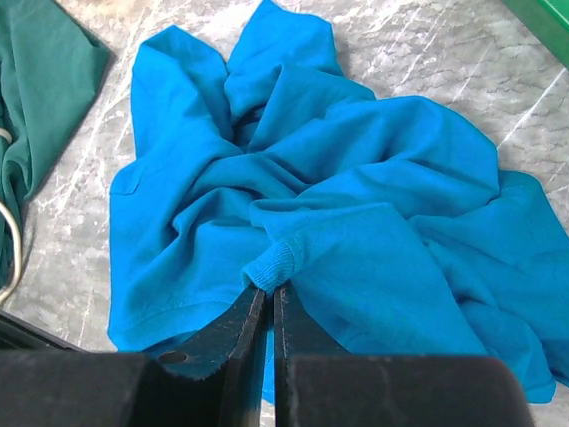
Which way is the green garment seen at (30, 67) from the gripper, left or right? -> left
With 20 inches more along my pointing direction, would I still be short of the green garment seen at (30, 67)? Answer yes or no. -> no
